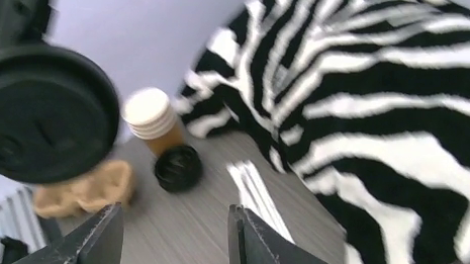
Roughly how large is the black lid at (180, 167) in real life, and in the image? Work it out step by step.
Actual size ~ 8.4 cm
Edges: (158, 179), (199, 158)
Apparent size = sqrt((199 - 158)**2 + (179 - 158)**2) = 46 px
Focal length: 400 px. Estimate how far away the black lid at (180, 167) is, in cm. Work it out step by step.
Distance = focal length * actual size / apparent size = 400 * 8.4 / 46 = 73.0 cm
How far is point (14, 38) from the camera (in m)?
0.23
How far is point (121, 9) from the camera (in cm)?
81.2
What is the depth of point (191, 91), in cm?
80.0
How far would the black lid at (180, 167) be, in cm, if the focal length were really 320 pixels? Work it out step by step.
Distance = focal length * actual size / apparent size = 320 * 8.4 / 46 = 58.4 cm
